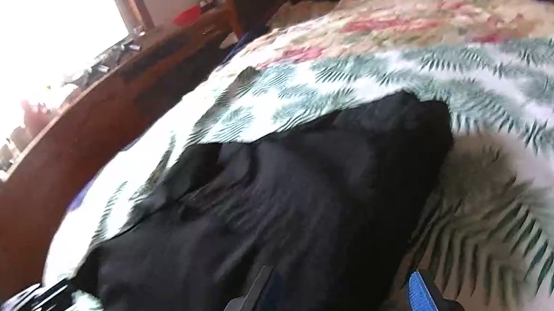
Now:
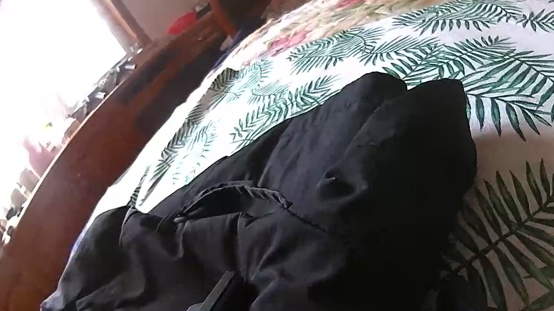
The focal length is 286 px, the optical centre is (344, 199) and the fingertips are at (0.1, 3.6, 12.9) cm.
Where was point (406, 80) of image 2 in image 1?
[418, 98]
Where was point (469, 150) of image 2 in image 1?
[444, 147]
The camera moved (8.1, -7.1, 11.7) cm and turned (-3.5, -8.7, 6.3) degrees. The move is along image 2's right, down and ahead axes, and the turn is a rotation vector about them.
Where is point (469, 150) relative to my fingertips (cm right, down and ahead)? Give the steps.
Same point in image 1: (444, 147)
Lens distortion: too large to triangulate
Depth ≈ 13.8 cm
Right of the camera ≈ 6.5 cm
Down from the camera ≈ -2.6 cm
Offset = (right, down, depth) - fingertips = (6.5, -2.6, 13.8) - (0.1, 3.6, 12.9) = (6.4, -6.2, 0.9) cm
Is that point where the fingertips would close? no
